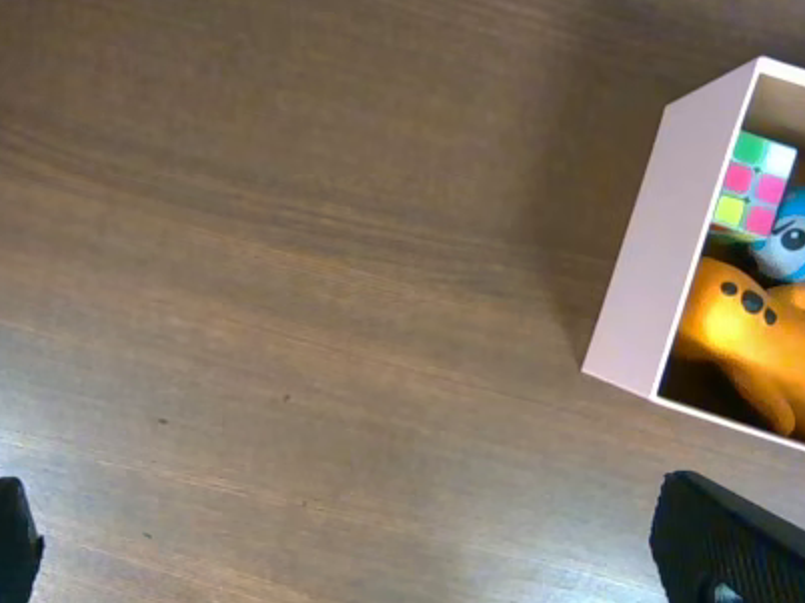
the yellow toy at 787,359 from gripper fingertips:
14.4 in
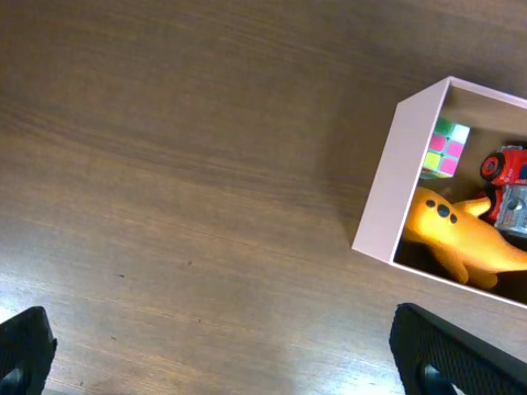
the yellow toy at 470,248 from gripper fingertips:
14.6 in
